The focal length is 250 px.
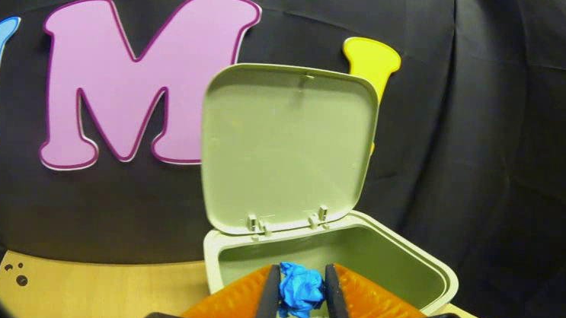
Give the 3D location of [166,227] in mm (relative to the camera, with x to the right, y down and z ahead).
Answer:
(-227, 149, 416)

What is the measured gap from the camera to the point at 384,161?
54.7 cm

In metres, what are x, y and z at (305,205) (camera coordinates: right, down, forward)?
(0.025, 0.060, 0.267)

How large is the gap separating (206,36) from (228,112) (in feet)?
0.68

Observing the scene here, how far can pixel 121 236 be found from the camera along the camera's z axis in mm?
381

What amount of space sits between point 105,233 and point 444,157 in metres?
0.84

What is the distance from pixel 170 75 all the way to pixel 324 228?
1.050 ft

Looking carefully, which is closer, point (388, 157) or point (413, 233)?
point (388, 157)

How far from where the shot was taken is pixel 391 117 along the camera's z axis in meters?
0.51

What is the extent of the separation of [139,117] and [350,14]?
428 mm

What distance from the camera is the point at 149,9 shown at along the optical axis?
261mm

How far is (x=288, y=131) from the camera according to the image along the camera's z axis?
9.09 inches

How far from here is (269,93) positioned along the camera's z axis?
20.9cm

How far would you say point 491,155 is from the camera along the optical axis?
46.7 centimetres

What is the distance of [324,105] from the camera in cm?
23.0

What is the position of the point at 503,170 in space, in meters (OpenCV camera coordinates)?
(0.571, 0.033, 0.441)

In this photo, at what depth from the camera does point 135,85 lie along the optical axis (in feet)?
0.98

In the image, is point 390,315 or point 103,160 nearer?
point 390,315

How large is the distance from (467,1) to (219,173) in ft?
2.75

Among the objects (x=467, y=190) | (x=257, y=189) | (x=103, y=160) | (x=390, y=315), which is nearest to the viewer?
(x=390, y=315)

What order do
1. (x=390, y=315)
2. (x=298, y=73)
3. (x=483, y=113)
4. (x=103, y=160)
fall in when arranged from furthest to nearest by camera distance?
(x=483, y=113), (x=103, y=160), (x=298, y=73), (x=390, y=315)

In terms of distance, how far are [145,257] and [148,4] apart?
1.766 ft

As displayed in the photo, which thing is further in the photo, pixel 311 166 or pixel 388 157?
pixel 388 157
